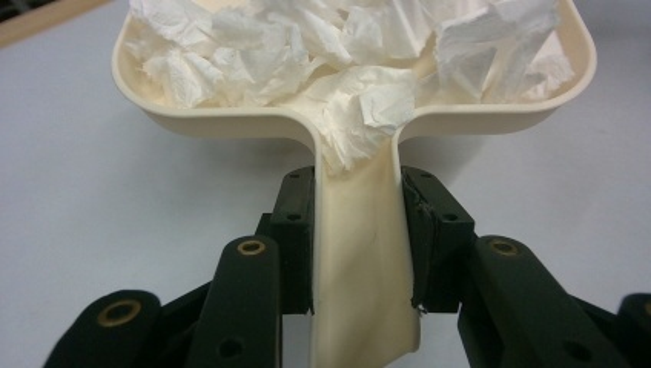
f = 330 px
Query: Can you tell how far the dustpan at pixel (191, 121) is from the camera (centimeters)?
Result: 9.7 centimeters
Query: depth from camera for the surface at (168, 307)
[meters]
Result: 0.064 meters
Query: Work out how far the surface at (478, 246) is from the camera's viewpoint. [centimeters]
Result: 6.8 centimeters
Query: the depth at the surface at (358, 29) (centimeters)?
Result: 12.2 centimeters
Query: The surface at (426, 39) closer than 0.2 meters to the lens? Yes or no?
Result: yes
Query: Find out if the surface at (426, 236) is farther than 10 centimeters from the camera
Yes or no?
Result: no
